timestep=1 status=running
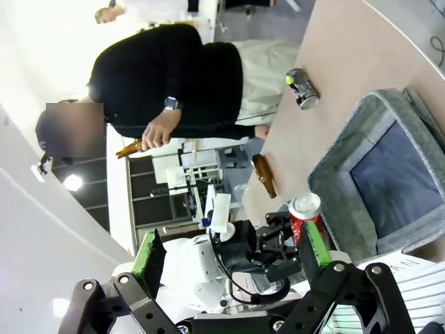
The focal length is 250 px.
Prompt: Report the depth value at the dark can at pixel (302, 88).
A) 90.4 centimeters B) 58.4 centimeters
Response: B

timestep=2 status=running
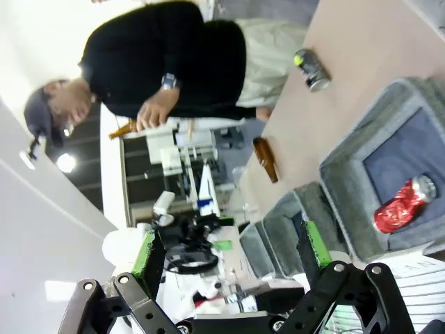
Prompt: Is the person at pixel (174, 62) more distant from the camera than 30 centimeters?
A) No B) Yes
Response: B

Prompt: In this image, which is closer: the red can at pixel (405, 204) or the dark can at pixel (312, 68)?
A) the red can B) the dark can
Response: A

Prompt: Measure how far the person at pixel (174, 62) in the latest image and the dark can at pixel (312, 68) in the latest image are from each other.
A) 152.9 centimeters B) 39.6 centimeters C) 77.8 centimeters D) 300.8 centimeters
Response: B

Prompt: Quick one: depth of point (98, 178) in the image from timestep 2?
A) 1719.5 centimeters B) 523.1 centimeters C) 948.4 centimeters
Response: B

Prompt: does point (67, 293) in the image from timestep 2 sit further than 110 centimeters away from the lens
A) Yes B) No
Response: A

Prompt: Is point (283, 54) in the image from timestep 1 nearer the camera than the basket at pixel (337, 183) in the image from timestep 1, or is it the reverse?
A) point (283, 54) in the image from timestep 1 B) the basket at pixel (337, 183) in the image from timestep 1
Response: B

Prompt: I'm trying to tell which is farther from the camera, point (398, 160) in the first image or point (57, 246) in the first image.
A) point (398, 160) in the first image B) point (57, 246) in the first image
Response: B

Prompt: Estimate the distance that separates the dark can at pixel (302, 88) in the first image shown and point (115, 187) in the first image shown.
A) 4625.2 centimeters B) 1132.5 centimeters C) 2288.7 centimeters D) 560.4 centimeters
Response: D

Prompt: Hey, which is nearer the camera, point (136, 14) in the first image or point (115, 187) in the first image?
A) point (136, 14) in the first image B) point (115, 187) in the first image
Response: A

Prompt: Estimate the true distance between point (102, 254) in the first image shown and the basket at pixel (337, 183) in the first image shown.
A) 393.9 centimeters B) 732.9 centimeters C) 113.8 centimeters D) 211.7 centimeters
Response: A

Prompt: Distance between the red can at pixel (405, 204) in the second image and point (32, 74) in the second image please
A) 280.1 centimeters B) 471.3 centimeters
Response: B

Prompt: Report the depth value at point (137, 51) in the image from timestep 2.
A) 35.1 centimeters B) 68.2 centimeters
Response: B

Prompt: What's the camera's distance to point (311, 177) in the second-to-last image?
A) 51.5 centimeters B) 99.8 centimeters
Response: A

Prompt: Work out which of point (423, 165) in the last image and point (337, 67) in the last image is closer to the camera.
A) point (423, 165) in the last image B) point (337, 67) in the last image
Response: A

